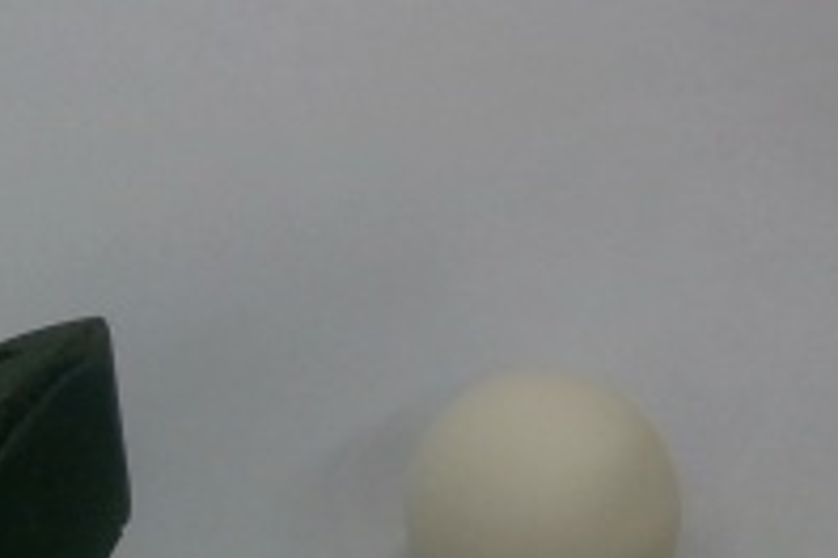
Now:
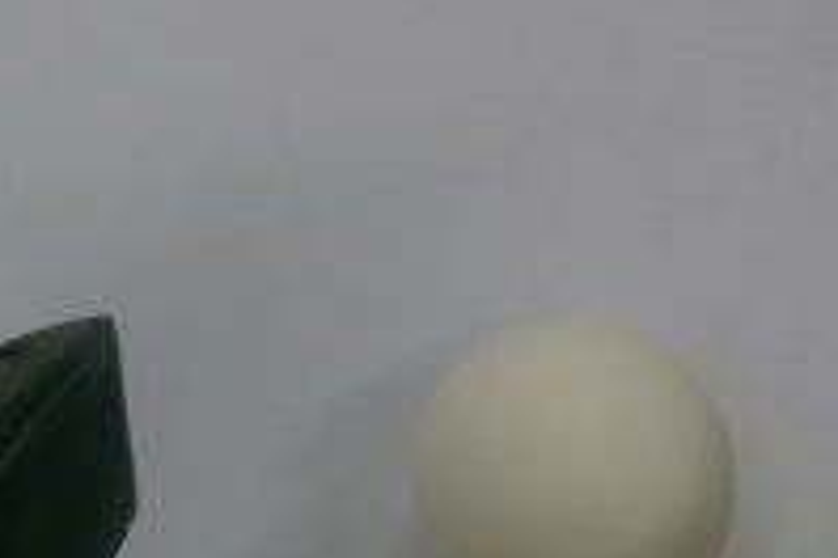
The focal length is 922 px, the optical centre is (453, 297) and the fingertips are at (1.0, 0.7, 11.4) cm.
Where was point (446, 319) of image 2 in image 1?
[431, 376]
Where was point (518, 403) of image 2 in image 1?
[494, 437]
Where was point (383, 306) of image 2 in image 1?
[372, 365]
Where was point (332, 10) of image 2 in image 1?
[328, 106]
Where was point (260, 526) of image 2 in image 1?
[257, 556]
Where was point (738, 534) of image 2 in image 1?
out of view
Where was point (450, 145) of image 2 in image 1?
[433, 226]
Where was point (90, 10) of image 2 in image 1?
[111, 103]
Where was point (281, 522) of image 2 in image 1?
[277, 552]
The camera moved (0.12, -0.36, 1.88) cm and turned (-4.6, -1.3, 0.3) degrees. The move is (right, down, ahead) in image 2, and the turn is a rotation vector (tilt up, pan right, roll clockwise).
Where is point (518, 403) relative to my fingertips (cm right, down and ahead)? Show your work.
Match in image 1: (494, 437)
Lens distortion: small
With the camera's turn undone = (494, 437) rotated by (4.6, 1.3, -0.3) degrees = (515, 362)
Disparity in y = 362 - 403 = -41 px
Pixels from centre = 362 - 297 = 65 px
Depth = (focal length * move down - pixels from centre * move ahead) / disparity = (922 * (-0.36) - 65 * 1.88) / (-41) = (-331.92 - 122.2) / (-41) = -454.12 / (-41) = 11.1 cm
Right of the camera = (x - centre x) * depth / focal length = (518 - 453) * 11.1 / 922 = 0.8 cm
Down from the camera = (y - centre y) * depth / focal length = (403 - 297) * 11.1 / 922 = 1.3 cm
From the fingertips = (right, down, depth) - fingertips = (0.8, 1.3, 11.1) - (1.0, 0.7, 11.4) = (-0.2, 0.6, -0.3) cm
Would closing now pinch that exact spot? yes
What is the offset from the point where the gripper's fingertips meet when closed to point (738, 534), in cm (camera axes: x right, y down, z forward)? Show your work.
Match in image 1: out of view, so can't triangulate
Depth ≈ 13.6 cm
Right of the camera = (x - centre x) * depth / focal length = (738 - 453) * 13.6 / 922 = 4.2 cm
Down from the camera = (y - centre y) * depth / focal length = (534 - 297) * 13.6 / 922 = 3.5 cm
From the fingertips = (right, down, depth) - fingertips = (4.2, 3.5, 13.6) - (1.0, 0.7, 11.4) = (3.2, 2.8, 2.2) cm
Would closing now pinch that exact spot? no
